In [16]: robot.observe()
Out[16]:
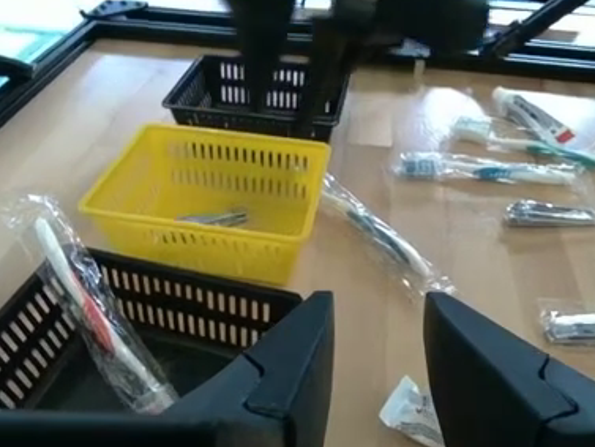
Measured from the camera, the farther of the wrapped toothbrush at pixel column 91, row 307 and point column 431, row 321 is the wrapped toothbrush at pixel column 91, row 307.
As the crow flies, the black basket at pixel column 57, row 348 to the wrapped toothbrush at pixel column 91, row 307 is 5 centimetres.
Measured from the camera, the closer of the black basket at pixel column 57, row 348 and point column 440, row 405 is point column 440, row 405.
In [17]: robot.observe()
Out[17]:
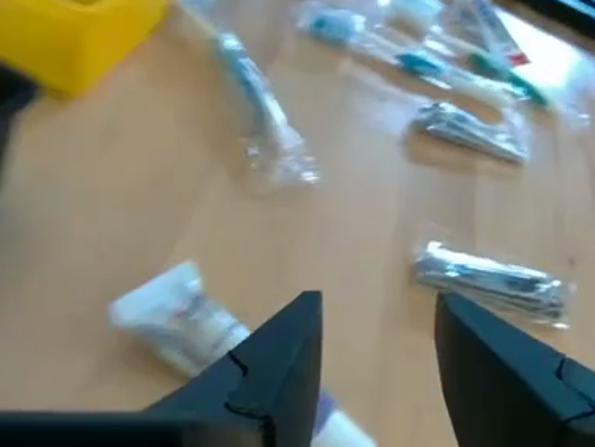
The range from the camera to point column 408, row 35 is 39 centimetres.
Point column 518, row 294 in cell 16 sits 36 centimetres from the camera.
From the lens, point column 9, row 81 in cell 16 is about 56 centimetres away.
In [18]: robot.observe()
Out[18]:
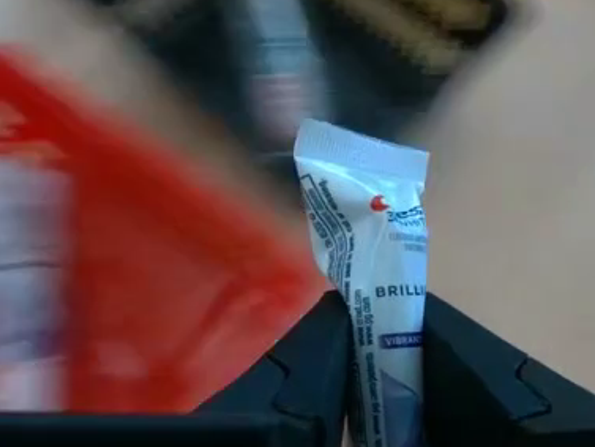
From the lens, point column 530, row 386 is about 6 centimetres away.
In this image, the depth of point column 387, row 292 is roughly 9 centimetres.
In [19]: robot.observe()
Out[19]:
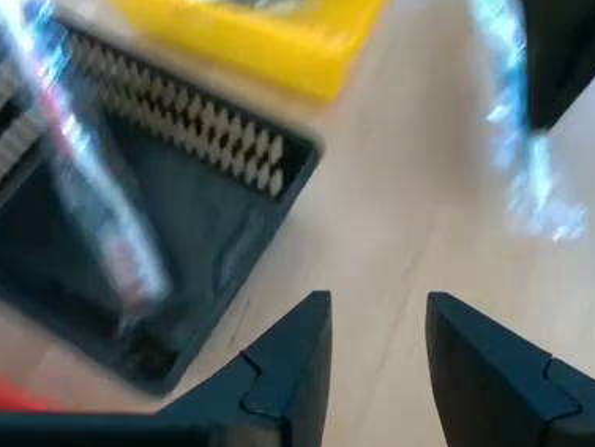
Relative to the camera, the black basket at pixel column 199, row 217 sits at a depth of 25 centimetres.
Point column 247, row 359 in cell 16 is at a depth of 7 centimetres.
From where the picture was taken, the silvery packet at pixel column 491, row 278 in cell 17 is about 25 centimetres away.
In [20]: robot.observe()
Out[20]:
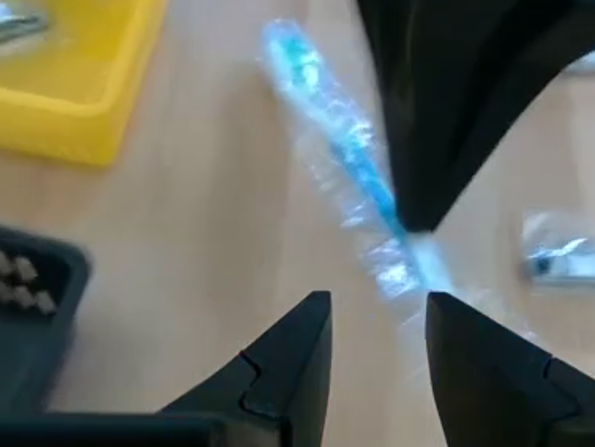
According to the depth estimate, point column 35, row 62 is 22 centimetres from the camera.
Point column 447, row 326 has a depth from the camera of 9 centimetres.
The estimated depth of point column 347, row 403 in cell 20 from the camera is 19 centimetres.
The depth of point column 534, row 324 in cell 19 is 22 centimetres.
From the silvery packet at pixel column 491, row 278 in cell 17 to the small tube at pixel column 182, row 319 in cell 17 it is 15 centimetres.
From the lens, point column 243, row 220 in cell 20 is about 21 centimetres away.
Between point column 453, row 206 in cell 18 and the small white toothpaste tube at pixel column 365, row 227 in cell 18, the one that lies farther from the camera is point column 453, row 206 in cell 18.
